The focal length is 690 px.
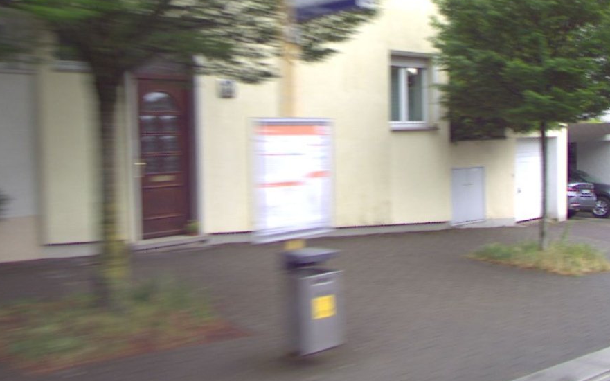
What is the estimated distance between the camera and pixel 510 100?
11037mm

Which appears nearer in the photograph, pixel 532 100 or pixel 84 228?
pixel 84 228

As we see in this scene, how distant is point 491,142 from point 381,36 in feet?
14.7

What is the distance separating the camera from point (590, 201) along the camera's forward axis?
20.4 m

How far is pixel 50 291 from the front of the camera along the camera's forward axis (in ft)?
23.2

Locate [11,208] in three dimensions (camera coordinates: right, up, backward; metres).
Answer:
(-3.75, -0.23, -8.55)

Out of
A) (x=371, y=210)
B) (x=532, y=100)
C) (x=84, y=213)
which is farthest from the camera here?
(x=371, y=210)

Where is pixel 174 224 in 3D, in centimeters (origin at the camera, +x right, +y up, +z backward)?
(-199, -49, -1034)

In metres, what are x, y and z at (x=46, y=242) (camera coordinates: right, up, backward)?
(-3.43, -0.67, -8.89)

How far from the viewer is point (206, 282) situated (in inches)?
311

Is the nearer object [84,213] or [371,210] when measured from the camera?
[84,213]

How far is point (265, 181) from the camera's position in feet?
16.6

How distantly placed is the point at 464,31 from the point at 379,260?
4372 millimetres

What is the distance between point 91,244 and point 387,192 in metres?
6.28

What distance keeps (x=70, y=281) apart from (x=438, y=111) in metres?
9.75

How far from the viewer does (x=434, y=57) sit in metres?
12.1

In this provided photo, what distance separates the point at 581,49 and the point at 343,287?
5.29 m

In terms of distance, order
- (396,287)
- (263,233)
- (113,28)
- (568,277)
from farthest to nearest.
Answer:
(568,277), (396,287), (113,28), (263,233)

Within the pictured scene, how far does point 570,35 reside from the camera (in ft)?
40.5

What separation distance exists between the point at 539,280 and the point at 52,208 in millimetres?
6489

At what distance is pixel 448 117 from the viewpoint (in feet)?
47.7

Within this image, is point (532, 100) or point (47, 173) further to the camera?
point (532, 100)

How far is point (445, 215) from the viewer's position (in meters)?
15.0
